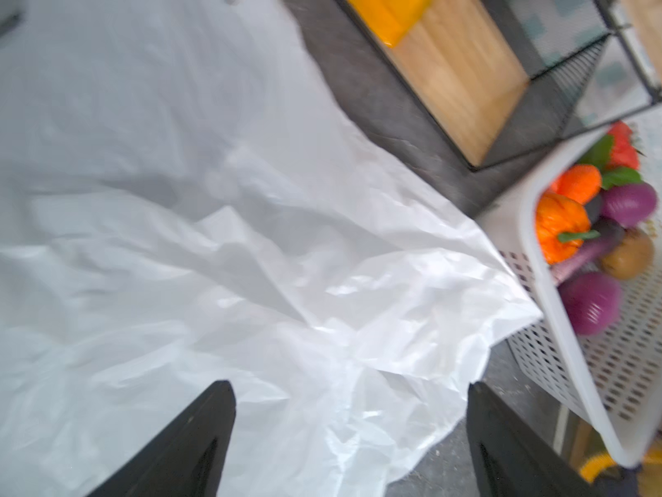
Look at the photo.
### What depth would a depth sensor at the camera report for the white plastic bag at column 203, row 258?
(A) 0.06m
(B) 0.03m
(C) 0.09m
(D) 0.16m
D

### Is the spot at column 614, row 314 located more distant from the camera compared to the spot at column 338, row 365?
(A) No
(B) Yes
B

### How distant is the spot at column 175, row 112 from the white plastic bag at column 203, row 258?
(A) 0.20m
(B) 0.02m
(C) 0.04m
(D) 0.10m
D

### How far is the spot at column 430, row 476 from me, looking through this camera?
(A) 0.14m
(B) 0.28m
B

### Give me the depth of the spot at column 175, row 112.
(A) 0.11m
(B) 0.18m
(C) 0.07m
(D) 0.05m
B

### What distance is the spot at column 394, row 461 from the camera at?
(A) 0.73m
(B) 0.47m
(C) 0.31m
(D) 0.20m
D

